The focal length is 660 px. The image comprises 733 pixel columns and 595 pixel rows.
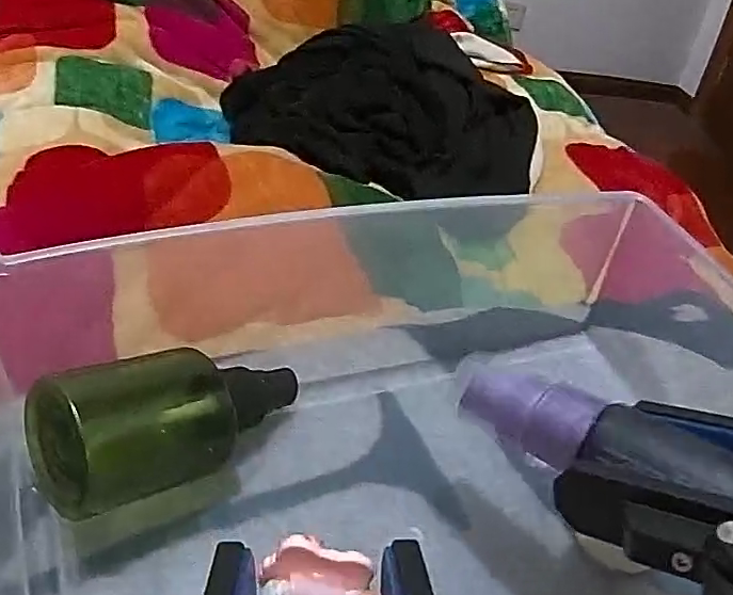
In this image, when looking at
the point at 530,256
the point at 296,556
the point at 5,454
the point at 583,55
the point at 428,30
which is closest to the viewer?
the point at 296,556

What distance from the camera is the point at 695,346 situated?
0.24m

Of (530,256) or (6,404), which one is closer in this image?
(6,404)

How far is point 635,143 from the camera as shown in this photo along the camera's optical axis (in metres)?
1.94

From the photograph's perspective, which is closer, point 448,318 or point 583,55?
point 448,318

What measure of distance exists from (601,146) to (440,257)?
541 mm

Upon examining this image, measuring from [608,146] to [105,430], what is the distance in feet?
2.21

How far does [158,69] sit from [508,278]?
0.52 metres

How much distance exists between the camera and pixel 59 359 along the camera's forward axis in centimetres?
18.8

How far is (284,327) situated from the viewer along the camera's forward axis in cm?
22.1

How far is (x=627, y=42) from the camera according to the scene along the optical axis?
6.904 ft

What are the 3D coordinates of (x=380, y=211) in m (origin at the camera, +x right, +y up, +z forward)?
(0.005, 0.028, 0.210)

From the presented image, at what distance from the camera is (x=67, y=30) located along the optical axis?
0.59 metres

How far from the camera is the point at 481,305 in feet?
0.85

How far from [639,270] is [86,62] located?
54.5 cm

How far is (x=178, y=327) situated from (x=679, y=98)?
2.60 m

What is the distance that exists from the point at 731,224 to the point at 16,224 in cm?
183.0

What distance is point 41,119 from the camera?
19.74 inches

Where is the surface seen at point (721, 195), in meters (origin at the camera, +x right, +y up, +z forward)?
(1.096, 0.349, 1.809)

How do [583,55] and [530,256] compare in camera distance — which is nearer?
[530,256]

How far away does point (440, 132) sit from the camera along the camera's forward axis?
64.9 centimetres

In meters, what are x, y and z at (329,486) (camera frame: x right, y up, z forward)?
(-0.012, -0.062, 0.209)

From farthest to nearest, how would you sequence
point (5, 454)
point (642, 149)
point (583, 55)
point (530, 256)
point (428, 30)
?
point (583, 55)
point (642, 149)
point (428, 30)
point (530, 256)
point (5, 454)
